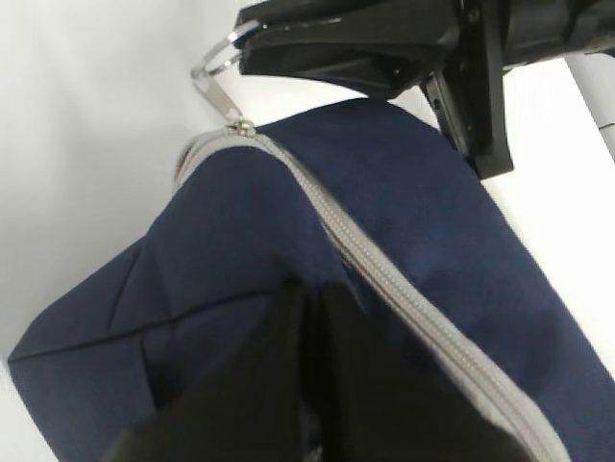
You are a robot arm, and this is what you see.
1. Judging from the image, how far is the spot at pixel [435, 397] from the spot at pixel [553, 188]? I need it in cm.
Best guess: 55.6 centimeters.
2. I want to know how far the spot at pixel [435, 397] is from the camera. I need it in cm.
Its depth is about 7.0 centimeters.
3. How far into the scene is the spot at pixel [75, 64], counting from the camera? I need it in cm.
I'd say 31.1 centimeters.
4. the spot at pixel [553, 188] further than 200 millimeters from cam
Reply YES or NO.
YES
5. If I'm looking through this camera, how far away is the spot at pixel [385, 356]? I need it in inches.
The spot at pixel [385, 356] sits about 3.3 inches away.
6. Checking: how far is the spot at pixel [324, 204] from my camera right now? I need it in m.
That's 0.137 meters.
